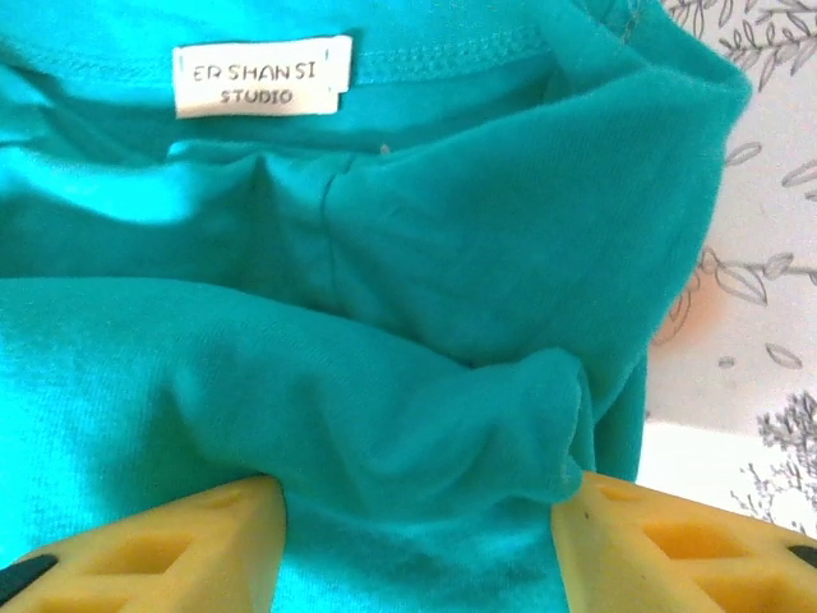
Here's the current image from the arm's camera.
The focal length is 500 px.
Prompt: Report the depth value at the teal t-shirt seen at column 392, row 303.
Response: About 9.8 centimetres.

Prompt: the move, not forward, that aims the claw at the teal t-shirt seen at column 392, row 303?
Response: 0.5 centimetres to the left, then 3.1 centimetres up.

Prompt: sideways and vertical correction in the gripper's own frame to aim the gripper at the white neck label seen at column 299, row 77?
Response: 2.7 centimetres to the left, then 7.1 centimetres up.

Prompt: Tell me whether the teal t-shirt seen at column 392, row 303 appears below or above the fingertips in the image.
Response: Above.

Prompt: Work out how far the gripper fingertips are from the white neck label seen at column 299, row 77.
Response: About 9.4 centimetres.

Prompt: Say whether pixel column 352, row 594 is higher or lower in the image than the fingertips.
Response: Lower.

